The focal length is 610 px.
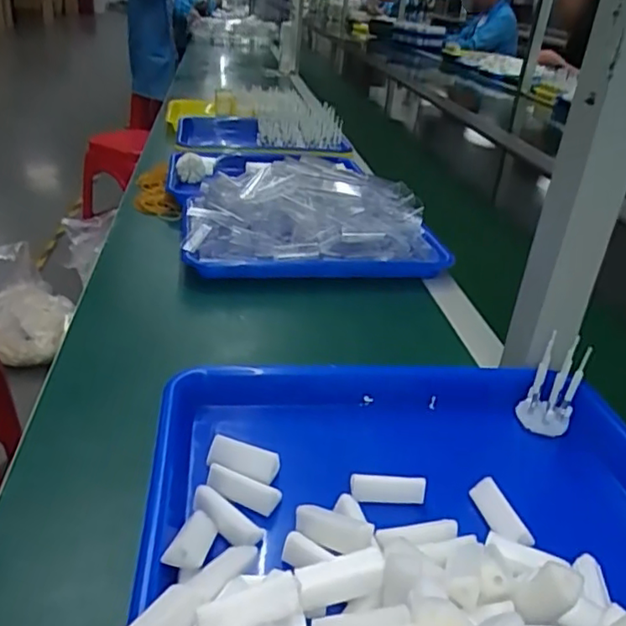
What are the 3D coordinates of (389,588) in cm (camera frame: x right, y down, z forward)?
(3.6, 12.9, 28.5)

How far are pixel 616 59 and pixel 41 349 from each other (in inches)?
68.14

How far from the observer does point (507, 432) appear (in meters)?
0.48

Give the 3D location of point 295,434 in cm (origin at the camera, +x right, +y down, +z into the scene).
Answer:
(-1.3, 9.2, 46.3)

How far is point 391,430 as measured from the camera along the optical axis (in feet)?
1.59

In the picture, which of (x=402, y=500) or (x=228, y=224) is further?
(x=228, y=224)

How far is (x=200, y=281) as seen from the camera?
716 mm

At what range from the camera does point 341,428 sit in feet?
1.54

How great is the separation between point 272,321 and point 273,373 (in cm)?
19.8

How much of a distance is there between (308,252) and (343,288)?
0.204 feet

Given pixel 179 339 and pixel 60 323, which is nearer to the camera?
pixel 179 339

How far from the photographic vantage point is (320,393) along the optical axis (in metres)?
0.47

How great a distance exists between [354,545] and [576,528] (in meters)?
0.20

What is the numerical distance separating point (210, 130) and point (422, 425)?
1124mm

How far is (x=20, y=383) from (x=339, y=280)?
1374 mm

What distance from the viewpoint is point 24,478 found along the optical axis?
1.434 ft

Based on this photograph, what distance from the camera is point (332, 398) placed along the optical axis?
471 mm

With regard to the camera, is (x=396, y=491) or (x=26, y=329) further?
(x=26, y=329)

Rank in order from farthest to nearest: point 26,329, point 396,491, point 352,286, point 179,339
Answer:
point 26,329 > point 352,286 > point 179,339 > point 396,491

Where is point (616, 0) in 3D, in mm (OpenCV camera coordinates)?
(210, -216, 421)

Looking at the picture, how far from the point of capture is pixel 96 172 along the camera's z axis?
2.58 metres

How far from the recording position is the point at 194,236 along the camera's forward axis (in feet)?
2.49

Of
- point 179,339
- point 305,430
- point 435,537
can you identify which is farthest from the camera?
point 179,339
